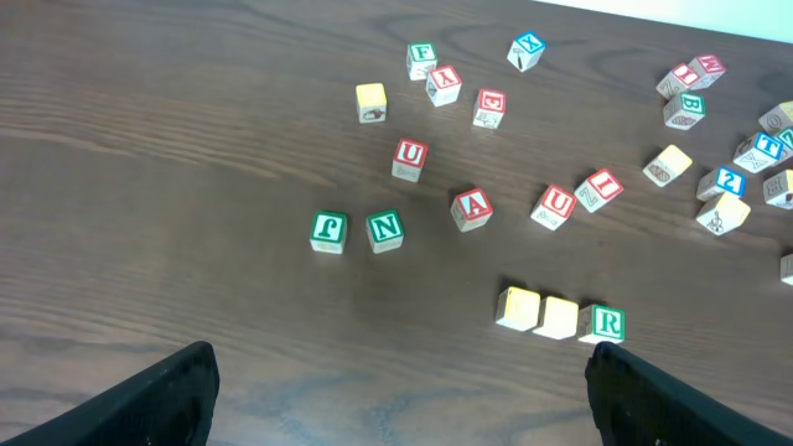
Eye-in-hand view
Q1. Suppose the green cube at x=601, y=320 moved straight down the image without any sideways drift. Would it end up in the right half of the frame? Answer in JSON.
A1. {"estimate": "yes"}

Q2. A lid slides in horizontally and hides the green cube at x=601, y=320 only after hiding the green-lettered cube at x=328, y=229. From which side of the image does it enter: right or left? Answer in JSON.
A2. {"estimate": "left"}

